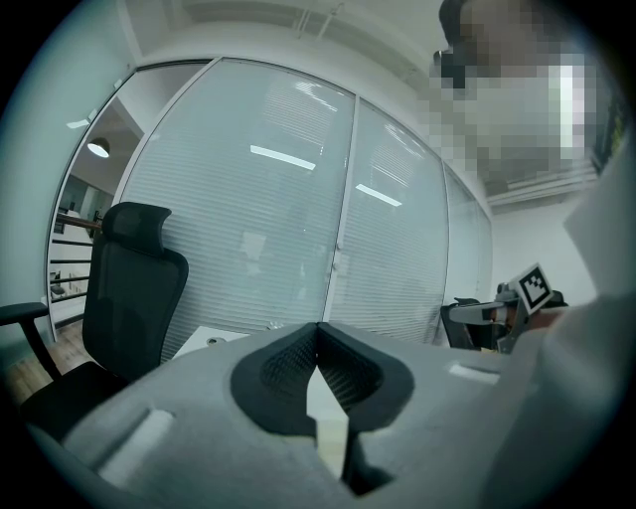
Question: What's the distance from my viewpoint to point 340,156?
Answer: 73.5 cm

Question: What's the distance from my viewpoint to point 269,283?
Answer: 59.6 cm

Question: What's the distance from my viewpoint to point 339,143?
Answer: 73.9 cm

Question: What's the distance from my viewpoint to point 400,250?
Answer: 84.9 cm

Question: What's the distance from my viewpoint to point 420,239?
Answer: 92.9 cm

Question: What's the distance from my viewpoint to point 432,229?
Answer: 99.5 cm

